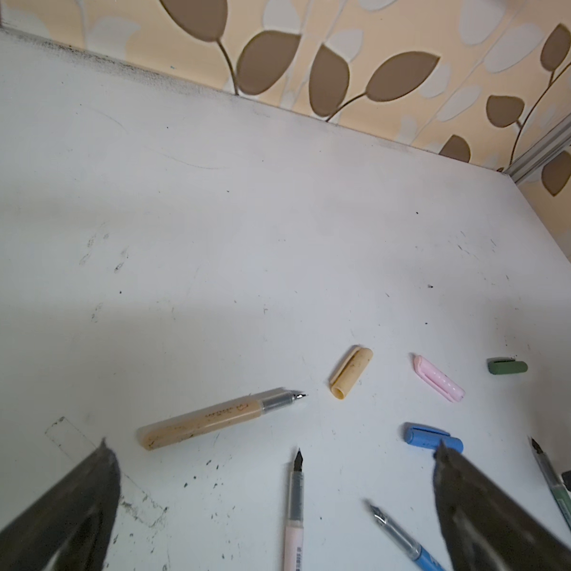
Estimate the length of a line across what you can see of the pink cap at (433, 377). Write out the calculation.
Real span ≈ 5.9 cm
Edge pixels: (413, 361), (461, 398)
Span in pixels = √((461 - 413)² + (398 - 361)²) = 61 px
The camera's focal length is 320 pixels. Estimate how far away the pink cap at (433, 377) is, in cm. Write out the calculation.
Distance = focal length · real span / span in pixels = 320 · 5.9 / 61 = 31.0 cm
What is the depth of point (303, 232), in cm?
36.4
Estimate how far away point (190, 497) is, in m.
0.204
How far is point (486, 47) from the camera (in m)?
0.501
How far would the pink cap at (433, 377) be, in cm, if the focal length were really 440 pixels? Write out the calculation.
Distance = focal length · real span / span in pixels = 440 · 5.9 / 61 = 42.6 cm
